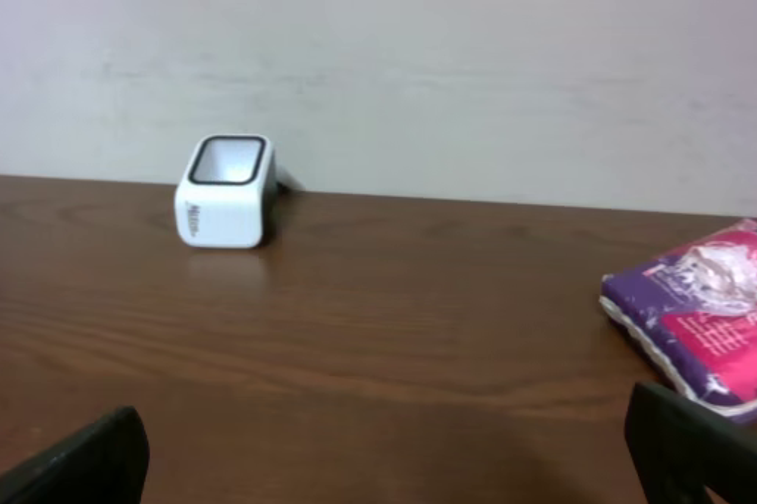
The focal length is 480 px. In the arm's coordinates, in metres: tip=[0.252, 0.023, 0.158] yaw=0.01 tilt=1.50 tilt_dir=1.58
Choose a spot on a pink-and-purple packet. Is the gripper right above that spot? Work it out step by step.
Pink-and-purple packet: pixel (731, 309)
Where the gripper would land: below the image
Offset right in the image ≈ 0.228 m
Offset up in the image ≈ 0.184 m
Image right, in the arm's axes = (cos(yaw), sin(yaw)) = (cos(0.01), sin(0.01)) = (1.000, 0.010)
Image up, in the arm's axes = (-sin(yaw), cos(yaw)) = (-0.010, 1.000)
Move = offset right · image right + offset up · image up = 0.228 · (1.000, 0.010) + 0.184 · (-0.010, 1.000) = (0.226, 0.186) m
Target = tip + move = (0.252, 0.023) + (0.226, 0.186) = (0.478, 0.209) m
Length of the move = √(0.226² + 0.186²) = 0.293 m
Lined up (within 0.02 m)? 0.293 ≥ 0.02, so no
